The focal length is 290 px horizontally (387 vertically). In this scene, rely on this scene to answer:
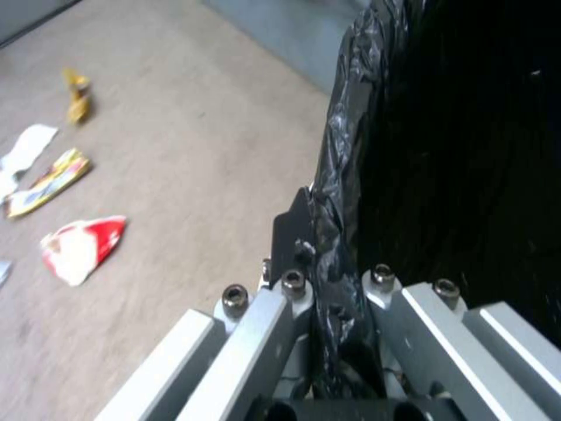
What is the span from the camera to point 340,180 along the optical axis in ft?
0.376

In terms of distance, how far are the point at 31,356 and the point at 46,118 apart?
0.629 metres

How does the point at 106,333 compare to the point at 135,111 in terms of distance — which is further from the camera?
the point at 135,111

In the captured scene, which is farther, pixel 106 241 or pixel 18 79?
pixel 18 79

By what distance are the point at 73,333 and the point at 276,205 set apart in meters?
0.399

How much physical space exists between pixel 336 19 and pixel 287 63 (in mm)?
229

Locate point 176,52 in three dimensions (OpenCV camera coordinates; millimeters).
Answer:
(-329, -388, 907)

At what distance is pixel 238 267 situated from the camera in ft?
1.638

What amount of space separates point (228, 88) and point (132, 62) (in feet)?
1.359

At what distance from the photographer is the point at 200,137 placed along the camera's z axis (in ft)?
2.246

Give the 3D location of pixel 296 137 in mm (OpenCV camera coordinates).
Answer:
(36, -125, 619)

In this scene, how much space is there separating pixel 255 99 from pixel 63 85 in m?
0.725

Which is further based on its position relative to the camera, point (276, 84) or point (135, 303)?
point (276, 84)

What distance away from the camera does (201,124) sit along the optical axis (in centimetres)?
70.8

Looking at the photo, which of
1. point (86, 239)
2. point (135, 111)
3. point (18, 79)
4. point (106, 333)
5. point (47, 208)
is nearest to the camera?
point (106, 333)

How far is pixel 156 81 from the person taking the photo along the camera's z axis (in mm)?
850

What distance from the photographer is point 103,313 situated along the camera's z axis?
51.0 cm

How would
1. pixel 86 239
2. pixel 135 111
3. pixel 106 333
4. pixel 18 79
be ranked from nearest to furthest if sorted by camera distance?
pixel 106 333 < pixel 86 239 < pixel 135 111 < pixel 18 79

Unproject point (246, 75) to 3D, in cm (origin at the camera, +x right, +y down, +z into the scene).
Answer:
(-8.8, -27.9, 76.6)

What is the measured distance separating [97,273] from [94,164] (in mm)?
273

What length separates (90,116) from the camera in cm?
83.9

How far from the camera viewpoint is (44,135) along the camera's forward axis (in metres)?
0.836

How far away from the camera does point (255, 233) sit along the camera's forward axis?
527 mm
